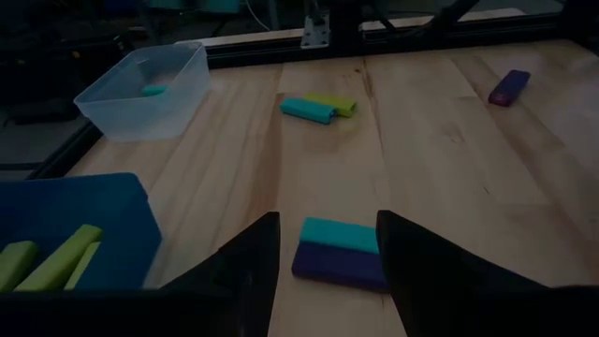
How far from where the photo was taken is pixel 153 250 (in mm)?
267

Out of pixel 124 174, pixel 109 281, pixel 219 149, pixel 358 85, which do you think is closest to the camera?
pixel 109 281

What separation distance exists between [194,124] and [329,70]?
0.237 m

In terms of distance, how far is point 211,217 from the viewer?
0.962 feet

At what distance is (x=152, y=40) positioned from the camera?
118.10 inches

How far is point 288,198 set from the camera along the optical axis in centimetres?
30.0

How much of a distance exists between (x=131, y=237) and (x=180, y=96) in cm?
23.0

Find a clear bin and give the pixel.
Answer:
[145, 89]

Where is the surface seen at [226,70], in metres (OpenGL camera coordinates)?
(-0.136, 0.184, -0.553)

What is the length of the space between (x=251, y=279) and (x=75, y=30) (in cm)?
391.0

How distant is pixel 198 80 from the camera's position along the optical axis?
0.467m

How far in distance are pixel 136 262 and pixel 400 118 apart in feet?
1.061

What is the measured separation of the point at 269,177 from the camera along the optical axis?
32.7 cm

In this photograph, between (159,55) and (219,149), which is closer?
(219,149)

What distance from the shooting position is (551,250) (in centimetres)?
22.8

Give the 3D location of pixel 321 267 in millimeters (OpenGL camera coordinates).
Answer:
(15, -72, -227)

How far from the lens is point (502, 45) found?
504mm

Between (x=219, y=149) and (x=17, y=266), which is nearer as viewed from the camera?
(x=17, y=266)
